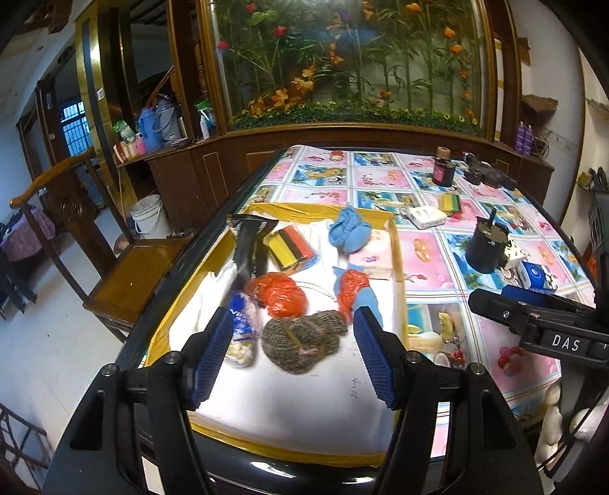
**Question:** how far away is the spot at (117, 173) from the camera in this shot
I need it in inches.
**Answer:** Looks like 61.5 inches.

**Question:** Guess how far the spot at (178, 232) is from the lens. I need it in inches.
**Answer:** Its depth is about 68.6 inches.

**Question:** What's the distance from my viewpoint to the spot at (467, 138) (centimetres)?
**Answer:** The depth is 103.8 centimetres.

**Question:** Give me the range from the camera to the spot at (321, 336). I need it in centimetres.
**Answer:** Estimated at 18.7 centimetres.

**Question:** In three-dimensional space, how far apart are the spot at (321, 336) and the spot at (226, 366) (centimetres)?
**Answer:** It's about 10.3 centimetres.

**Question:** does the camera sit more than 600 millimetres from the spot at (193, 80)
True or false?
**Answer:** true

